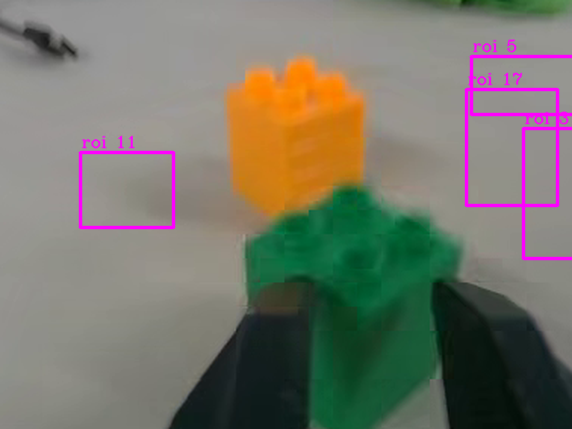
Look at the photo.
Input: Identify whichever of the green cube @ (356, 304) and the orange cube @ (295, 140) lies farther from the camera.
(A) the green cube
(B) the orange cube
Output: B
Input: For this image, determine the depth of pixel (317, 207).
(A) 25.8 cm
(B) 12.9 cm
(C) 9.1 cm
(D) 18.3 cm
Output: B
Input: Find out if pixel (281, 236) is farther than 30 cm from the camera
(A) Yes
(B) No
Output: B
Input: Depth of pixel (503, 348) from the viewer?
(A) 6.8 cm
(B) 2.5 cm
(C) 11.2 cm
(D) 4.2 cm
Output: A
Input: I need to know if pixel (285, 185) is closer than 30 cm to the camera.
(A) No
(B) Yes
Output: B
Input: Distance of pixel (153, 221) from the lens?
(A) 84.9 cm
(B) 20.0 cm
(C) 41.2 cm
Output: B
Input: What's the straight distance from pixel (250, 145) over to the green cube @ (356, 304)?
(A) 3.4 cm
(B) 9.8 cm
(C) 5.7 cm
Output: B
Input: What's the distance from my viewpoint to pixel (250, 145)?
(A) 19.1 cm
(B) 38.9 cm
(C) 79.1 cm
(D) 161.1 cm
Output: A
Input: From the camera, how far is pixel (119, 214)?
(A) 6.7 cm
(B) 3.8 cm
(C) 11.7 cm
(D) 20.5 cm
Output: D
